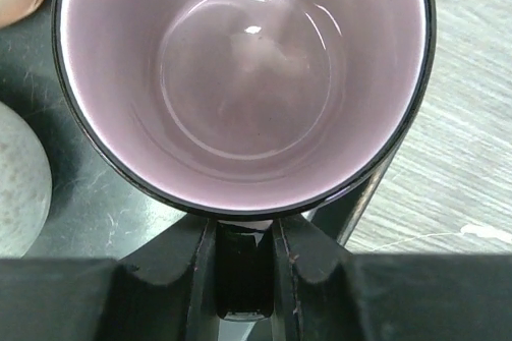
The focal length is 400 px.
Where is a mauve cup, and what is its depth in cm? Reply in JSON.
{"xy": [243, 40], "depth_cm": 13.4}
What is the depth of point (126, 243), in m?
0.227
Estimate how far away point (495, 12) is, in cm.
21.0
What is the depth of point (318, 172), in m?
0.104
